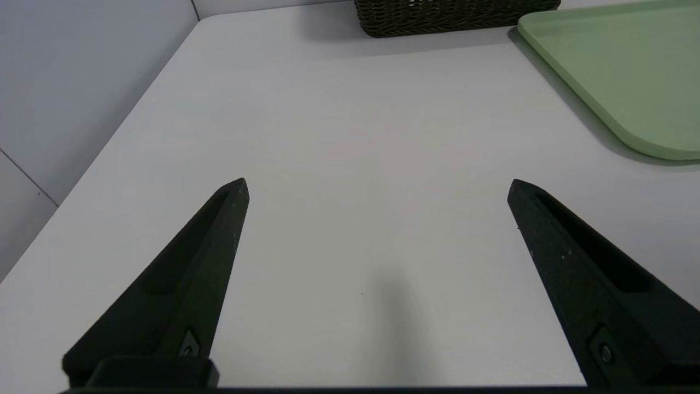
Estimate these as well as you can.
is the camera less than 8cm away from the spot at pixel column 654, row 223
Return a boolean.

False

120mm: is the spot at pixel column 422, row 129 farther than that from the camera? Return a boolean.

True

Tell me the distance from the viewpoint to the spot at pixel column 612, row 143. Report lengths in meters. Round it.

It's 0.26m away.

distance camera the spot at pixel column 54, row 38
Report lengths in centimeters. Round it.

30cm.

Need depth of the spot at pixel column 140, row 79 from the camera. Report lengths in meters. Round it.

It's 0.41m away.

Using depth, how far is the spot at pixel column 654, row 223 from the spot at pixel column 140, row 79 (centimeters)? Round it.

~49cm

